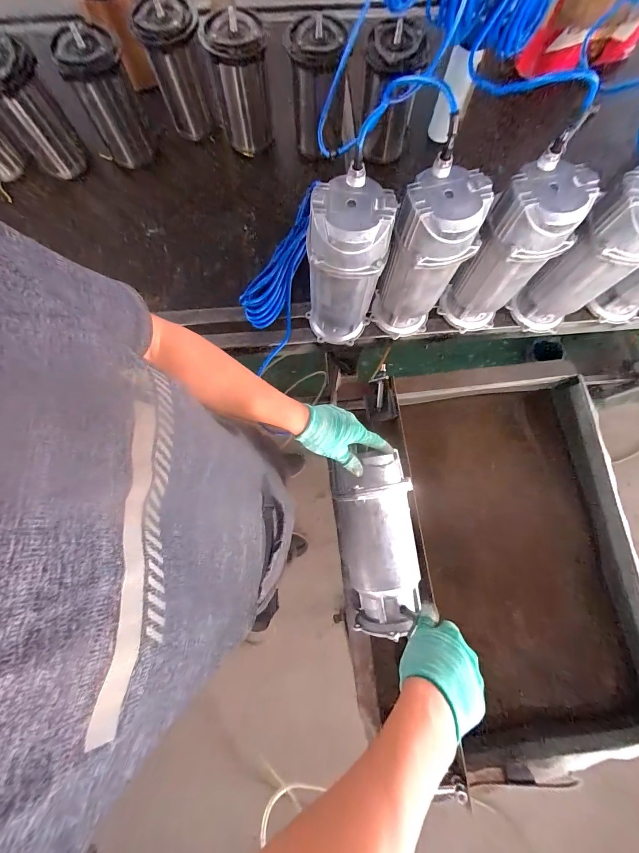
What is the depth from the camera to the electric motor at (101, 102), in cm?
75.3
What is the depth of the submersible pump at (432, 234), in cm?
59.8
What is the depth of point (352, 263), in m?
0.538
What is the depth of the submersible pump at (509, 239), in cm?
60.2
